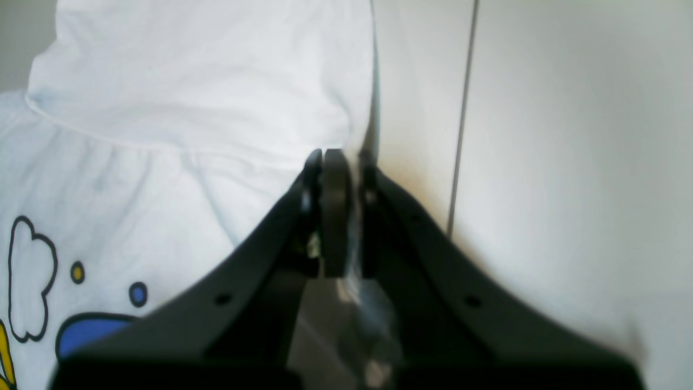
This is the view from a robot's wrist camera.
Looking at this photo, what's the depth of the sleeve at pixel <200, 70>?
around 14.3 centimetres

How far is point <607, 332> away from the sleeve at pixel <200, 70>?
around 19.3 centimetres

What's the camera's distance to point <607, 332>?
around 9.5 centimetres

Find the depth of point <262, 24>.
around 13.7 centimetres

I'd like the distance from the camera to point <7, 234>.
around 15.9 centimetres

